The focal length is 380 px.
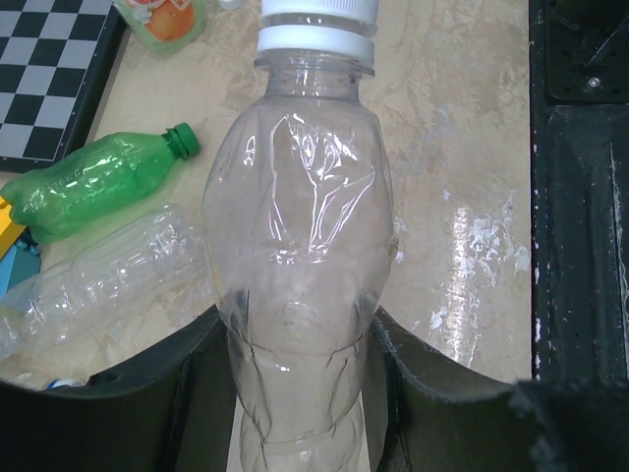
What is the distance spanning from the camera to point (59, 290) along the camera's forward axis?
0.294 metres

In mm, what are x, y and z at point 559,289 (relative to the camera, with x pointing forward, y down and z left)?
(298, 40, -188)

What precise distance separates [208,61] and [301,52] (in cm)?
36.8

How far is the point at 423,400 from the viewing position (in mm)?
57

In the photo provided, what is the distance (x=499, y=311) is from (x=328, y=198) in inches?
10.46

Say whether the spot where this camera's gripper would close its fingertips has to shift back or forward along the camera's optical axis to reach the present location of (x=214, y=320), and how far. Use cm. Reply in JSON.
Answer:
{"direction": "back", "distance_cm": 3.6}

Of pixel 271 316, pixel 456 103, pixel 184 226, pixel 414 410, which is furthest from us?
pixel 456 103

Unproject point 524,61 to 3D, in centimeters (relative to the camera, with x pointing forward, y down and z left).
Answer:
(36.4, -17.1, -19.6)

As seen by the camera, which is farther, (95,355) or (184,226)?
(95,355)

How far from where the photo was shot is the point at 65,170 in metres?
0.315

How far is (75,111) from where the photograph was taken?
380mm

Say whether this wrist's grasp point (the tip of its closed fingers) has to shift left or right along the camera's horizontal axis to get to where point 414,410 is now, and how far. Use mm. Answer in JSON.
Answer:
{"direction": "right", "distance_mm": 23}

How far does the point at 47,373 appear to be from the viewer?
325 mm

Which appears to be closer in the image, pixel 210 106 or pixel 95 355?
pixel 95 355

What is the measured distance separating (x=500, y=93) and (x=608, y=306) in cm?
20.6

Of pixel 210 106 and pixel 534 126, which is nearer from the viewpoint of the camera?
pixel 534 126

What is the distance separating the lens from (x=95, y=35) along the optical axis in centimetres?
40.6

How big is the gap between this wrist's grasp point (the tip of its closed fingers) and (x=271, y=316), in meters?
0.060

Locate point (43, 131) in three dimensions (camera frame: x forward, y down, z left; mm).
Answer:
(377, -107, 276)

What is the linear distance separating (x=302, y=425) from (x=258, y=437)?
0.041 ft

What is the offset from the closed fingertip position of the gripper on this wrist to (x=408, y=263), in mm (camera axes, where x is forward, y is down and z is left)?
(173, -4, -81)

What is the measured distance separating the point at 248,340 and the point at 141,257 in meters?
0.235

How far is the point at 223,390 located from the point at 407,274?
0.762 feet

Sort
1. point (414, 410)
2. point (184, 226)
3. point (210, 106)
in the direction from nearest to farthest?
point (414, 410) < point (184, 226) < point (210, 106)

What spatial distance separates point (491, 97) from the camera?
1.170ft

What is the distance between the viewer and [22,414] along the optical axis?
4.0 centimetres

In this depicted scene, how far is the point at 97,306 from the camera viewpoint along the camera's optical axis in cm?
30.6
